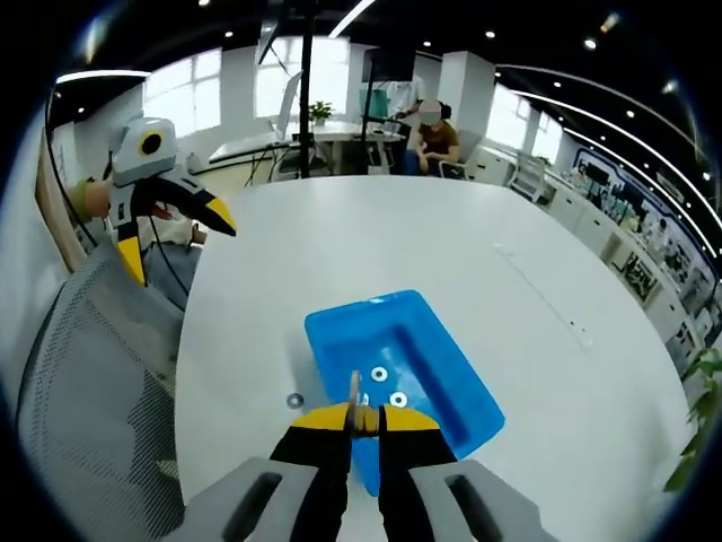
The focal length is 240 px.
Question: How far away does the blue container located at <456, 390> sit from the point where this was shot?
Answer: 196 millimeters

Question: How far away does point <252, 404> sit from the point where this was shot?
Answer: 191 millimeters

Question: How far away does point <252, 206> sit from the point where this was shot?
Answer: 494 millimeters

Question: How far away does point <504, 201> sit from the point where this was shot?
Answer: 723 millimeters

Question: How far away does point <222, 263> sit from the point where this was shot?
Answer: 334 millimeters

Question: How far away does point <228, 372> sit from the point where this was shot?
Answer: 211 millimeters

